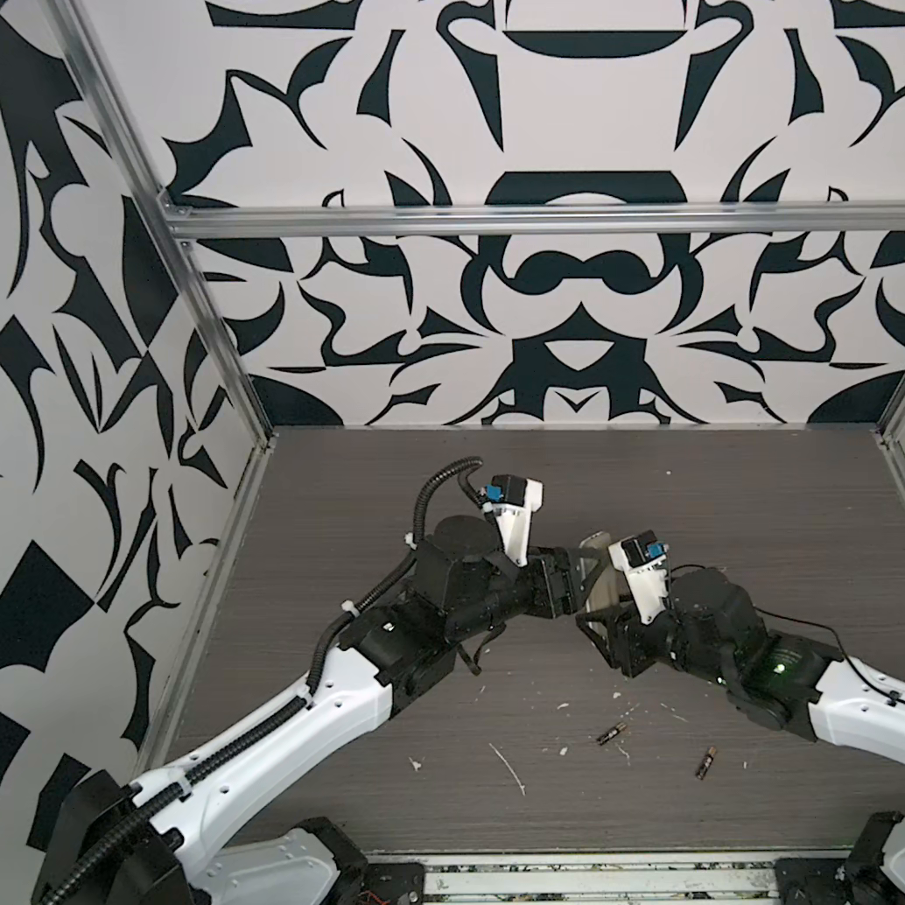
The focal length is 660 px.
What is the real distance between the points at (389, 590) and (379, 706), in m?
0.113
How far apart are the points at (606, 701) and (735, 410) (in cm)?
62.1
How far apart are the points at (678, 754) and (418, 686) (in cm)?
44.7
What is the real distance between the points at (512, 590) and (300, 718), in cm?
23.0
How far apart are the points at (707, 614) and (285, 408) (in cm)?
93.6
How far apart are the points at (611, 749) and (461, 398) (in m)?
0.672
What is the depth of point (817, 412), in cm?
126.3
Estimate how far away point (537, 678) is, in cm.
92.9
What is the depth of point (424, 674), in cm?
55.8
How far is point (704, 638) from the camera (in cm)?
61.8
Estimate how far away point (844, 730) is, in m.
0.549
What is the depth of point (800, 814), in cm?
81.9
